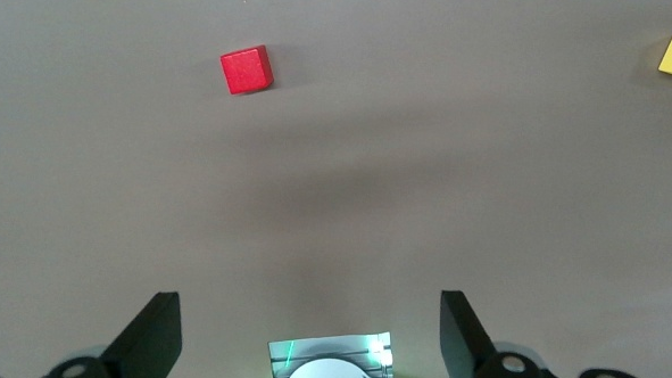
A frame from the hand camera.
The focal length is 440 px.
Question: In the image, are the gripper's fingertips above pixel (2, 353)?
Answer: Yes.

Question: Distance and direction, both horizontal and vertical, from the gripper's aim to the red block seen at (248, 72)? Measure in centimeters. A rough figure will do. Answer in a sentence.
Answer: Go 10 centimetres to the left and 11 centimetres up.

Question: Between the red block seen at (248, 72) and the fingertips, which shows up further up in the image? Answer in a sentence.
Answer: In the image, the red block seen at (248, 72) appears further up.

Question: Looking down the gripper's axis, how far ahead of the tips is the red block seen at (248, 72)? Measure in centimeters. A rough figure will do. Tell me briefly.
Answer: Approximately 39 centimetres.

